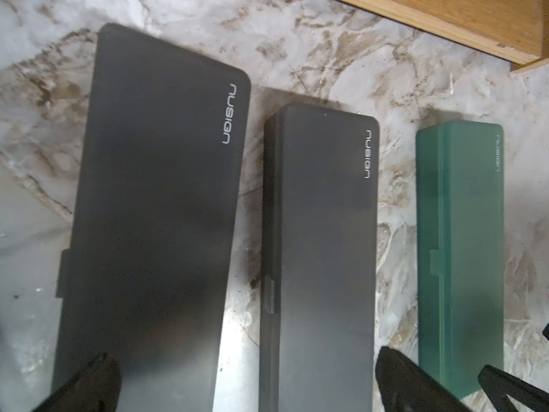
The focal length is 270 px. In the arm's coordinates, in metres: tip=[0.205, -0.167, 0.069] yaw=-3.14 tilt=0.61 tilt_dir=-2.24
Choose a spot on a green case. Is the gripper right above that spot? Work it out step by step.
Green case: pixel (460, 163)
Going straight down, the gripper lands at: (218, 326)
Gap right in the picture ≈ 0.182 m
Gap up in the picture ≈ 0.085 m
Picture right, in the arm's axes = (cos(yaw), sin(yaw)) = (cos(-3.14), sin(-3.14)) = (-1.000, -0.002)
Picture up, in the arm's axes = (-sin(yaw), cos(yaw)) = (0.002, -1.000)
Move = gap right × picture right + gap up × picture up = 0.182 × (-1.000, -0.002) + 0.085 × (0.002, -1.000) = (-0.182, -0.085) m
Target = tip + move = (0.205, -0.167) + (-0.182, -0.085) = (0.023, -0.252) m
Distance to move = √((-0.182)² + (-0.085)²) = 0.201 m
Lined up (within 0.02 m)? 0.201 ≥ 0.02, so no
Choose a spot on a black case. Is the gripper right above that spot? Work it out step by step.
Black case: pixel (320, 143)
Going straight down, the gripper lands at: (218, 326)
Gap right in the picture ≈ 0.058 m
Gap up in the picture ≈ 0.086 m
Picture right, in the arm's axes = (cos(yaw), sin(yaw)) = (cos(-3.14), sin(-3.14)) = (-1.000, -0.002)
Picture up, in the arm's axes = (-sin(yaw), cos(yaw)) = (0.002, -1.000)
Move = gap right × picture right + gap up × picture up = 0.058 × (-1.000, -0.002) + 0.086 × (0.002, -1.000) = (-0.058, -0.086) m
Target = tip + move = (0.205, -0.167) + (-0.058, -0.086) = (0.147, -0.253) m
Distance to move = √((-0.058)² + (-0.086)²) = 0.104 m
Lined up (within 0.02 m)? 0.104 ≥ 0.02, so no
